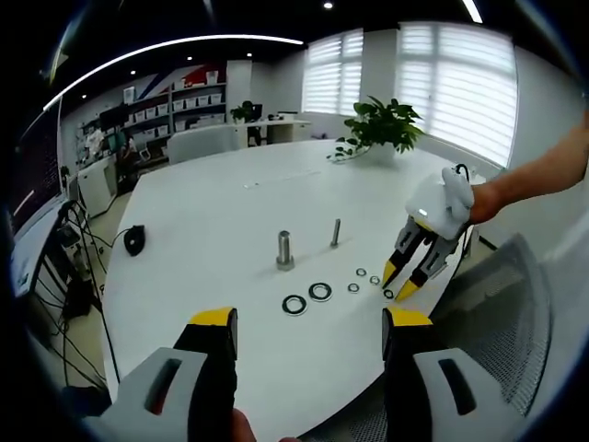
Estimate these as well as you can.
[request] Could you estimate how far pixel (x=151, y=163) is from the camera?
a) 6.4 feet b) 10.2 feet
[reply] b
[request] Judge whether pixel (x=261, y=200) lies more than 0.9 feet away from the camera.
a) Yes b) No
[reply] a
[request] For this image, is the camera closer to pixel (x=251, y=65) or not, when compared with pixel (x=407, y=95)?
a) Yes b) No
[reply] b
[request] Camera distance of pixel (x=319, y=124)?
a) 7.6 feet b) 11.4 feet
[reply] b
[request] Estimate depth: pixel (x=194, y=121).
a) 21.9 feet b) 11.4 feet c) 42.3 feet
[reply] b
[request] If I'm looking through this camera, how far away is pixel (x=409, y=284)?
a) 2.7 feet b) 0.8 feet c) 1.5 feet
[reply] b
